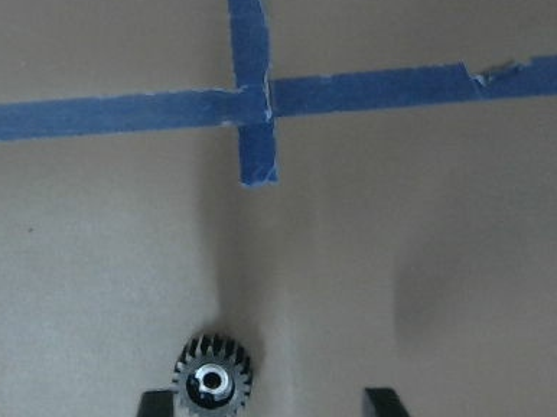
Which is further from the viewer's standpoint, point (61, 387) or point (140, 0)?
point (61, 387)

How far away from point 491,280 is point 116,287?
0.10 m

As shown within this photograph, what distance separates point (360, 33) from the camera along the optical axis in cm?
17.3

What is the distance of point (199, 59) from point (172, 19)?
0.041 ft

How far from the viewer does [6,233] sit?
18.2 centimetres

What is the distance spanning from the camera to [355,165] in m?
0.18

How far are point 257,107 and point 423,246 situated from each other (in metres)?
0.06

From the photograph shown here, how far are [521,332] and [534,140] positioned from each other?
0.05m

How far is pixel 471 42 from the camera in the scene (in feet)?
0.57

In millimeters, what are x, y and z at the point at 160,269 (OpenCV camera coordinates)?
(-33, 17, 185)

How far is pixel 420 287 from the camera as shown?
0.19 meters

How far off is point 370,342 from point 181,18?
102 mm

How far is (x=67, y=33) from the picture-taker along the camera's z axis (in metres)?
0.17

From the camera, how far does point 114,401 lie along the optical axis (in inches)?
7.57

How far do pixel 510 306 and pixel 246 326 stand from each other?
0.235 ft

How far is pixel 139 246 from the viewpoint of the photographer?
0.18 metres

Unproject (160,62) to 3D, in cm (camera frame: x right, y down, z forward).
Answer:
(-3.1, -3.8, 17.3)

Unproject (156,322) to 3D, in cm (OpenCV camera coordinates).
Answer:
(-3.4, 3.2, 18.8)

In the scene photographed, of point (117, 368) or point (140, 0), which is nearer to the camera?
point (140, 0)

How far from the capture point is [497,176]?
0.596 feet
